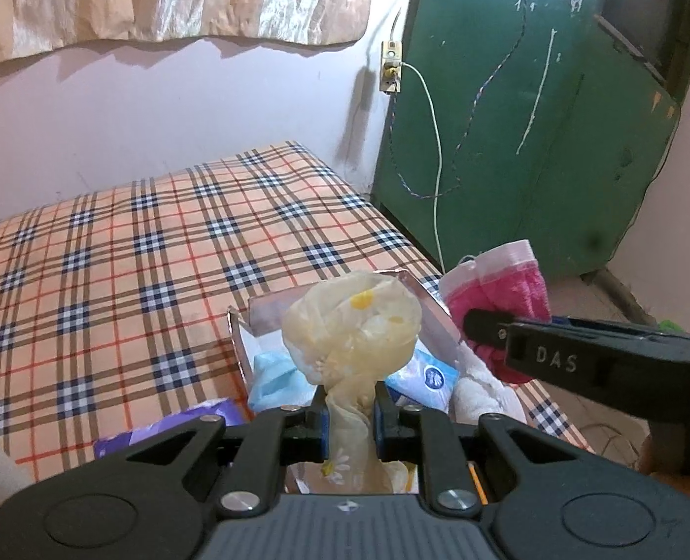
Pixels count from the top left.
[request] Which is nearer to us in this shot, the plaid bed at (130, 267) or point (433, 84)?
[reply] plaid bed at (130, 267)
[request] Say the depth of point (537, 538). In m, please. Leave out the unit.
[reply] 0.043
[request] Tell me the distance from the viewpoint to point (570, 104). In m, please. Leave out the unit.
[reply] 0.593
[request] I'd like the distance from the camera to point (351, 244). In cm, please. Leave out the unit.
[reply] 46.1
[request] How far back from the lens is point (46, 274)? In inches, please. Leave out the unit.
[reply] 13.2
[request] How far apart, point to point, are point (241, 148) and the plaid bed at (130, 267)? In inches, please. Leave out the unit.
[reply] 28.7
